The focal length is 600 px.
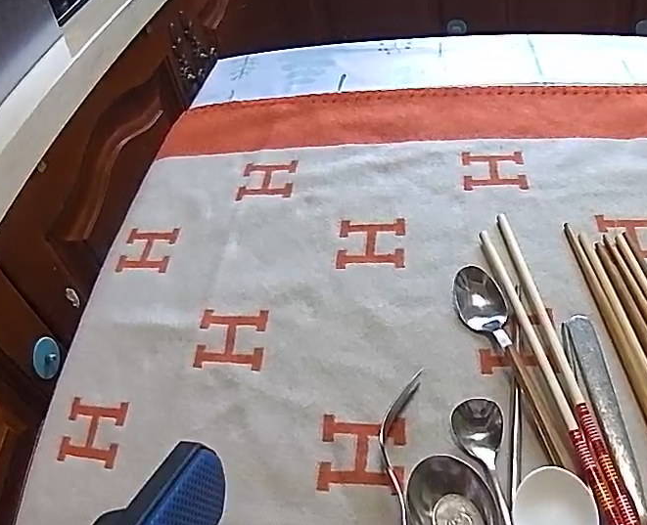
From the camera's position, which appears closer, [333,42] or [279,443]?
[279,443]

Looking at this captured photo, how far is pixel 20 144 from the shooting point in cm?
43.6

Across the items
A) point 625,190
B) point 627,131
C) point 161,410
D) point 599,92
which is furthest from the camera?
point 599,92

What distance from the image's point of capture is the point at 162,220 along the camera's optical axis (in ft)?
1.52

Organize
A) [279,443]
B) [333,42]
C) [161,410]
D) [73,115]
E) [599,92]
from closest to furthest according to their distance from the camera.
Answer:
[279,443] < [161,410] < [599,92] < [73,115] < [333,42]

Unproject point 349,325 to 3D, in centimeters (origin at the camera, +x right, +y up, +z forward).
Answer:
(1.5, -3.7, 36.0)

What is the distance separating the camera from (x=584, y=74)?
493mm

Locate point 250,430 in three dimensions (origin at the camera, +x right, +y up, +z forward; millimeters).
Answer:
(-44, -92, 327)

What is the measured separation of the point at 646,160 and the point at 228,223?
31.6cm

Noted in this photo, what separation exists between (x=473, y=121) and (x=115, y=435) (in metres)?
0.35

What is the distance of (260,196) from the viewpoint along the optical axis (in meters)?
0.46

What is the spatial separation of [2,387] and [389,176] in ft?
1.17

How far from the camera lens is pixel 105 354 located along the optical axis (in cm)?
38.7

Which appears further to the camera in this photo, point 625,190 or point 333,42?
point 333,42

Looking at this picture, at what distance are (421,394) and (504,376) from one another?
47mm

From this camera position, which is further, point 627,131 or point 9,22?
point 9,22

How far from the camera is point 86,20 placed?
565 millimetres

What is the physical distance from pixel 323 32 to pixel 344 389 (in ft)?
3.04

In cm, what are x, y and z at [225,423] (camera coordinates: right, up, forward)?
(-5.9, -9.0, 33.4)

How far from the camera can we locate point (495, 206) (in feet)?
1.31

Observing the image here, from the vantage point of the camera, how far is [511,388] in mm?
307

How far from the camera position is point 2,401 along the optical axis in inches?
17.12

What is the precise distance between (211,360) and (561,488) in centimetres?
21.6
